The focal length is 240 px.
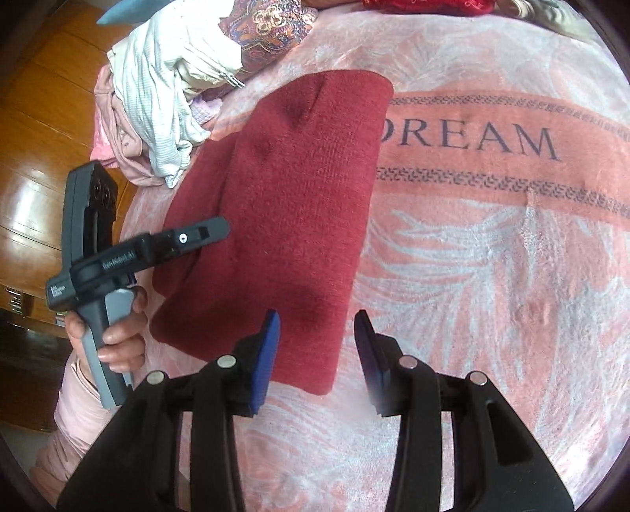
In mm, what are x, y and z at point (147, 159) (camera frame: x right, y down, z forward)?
(-453, -270, 490)

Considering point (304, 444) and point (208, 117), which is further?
point (208, 117)

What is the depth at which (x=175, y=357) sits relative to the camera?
30.7 centimetres

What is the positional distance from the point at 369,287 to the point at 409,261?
3.8 cm

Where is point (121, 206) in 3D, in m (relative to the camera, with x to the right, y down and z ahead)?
(-1.489, -0.409, 1.358)

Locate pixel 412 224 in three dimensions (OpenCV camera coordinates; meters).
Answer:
(0.076, -0.028, 0.180)

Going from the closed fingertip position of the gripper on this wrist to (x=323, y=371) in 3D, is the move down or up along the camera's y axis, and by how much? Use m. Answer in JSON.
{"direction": "down", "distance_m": 0.047}

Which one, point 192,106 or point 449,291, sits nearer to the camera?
point 449,291

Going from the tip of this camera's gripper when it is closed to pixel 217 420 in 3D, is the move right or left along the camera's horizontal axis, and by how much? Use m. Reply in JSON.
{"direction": "left", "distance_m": 0.029}

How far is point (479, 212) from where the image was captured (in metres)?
0.153

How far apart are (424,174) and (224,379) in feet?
0.662

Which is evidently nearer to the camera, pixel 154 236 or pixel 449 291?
pixel 154 236

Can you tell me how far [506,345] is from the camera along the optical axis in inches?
4.77

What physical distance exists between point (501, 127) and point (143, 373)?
0.674 meters

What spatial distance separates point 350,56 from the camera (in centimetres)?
28.7

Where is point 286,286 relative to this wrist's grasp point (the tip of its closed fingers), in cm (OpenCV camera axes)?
(-2.2, -1.8, 3.7)

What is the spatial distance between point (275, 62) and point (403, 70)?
32.7 cm

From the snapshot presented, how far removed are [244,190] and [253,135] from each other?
6.2 cm

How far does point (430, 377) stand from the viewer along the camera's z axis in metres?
0.069

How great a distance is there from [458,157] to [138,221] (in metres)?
0.764

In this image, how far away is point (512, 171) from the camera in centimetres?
14.1

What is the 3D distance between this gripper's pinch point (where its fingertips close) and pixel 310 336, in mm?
38

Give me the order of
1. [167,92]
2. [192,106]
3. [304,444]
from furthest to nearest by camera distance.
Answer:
[192,106], [167,92], [304,444]

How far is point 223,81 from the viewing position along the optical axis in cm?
33.7

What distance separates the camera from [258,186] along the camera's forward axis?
0.179 metres

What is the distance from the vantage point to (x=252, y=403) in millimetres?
68

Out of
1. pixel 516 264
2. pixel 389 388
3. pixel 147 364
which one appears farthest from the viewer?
pixel 147 364
